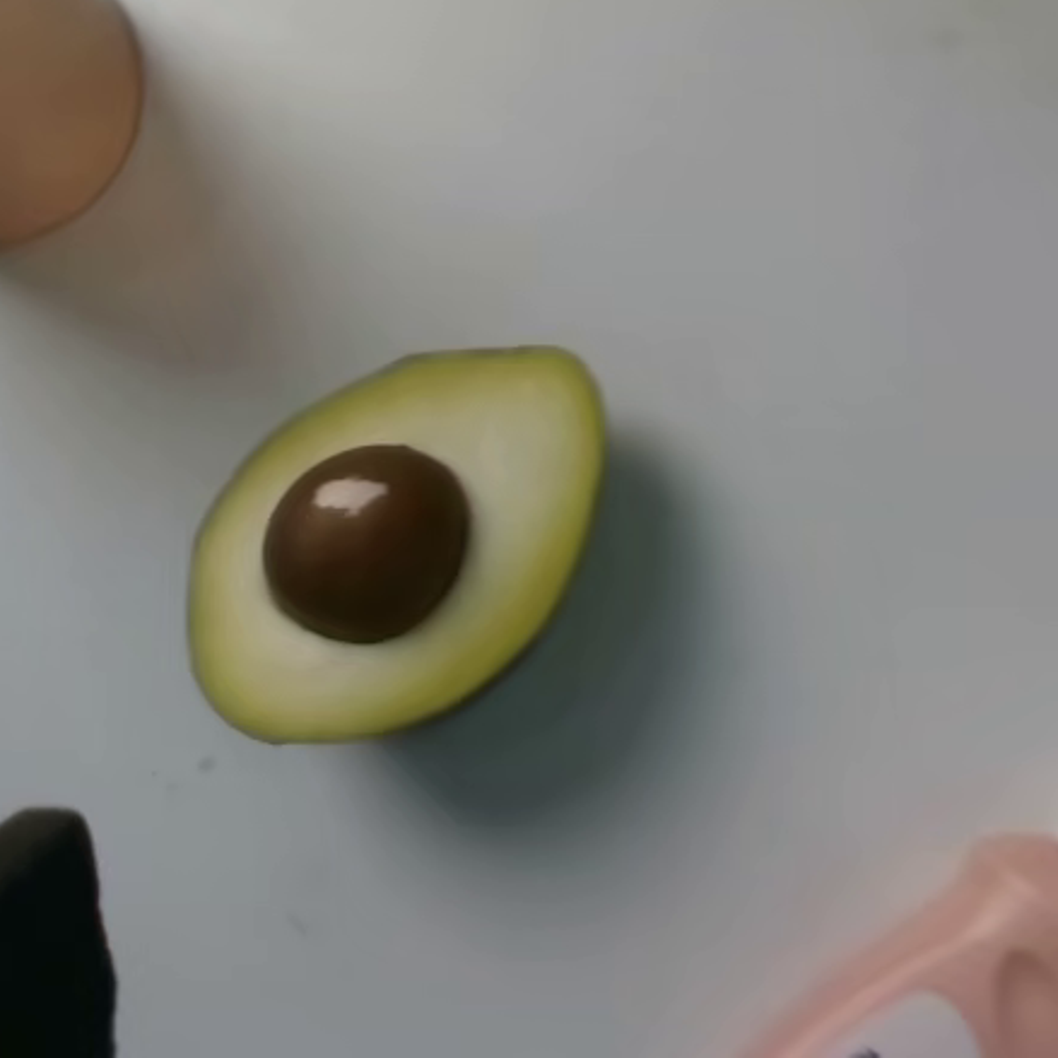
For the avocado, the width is 82 mm.
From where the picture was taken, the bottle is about 245 mm away.
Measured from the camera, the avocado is 237 mm away.
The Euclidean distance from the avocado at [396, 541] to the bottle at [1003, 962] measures 123 mm.
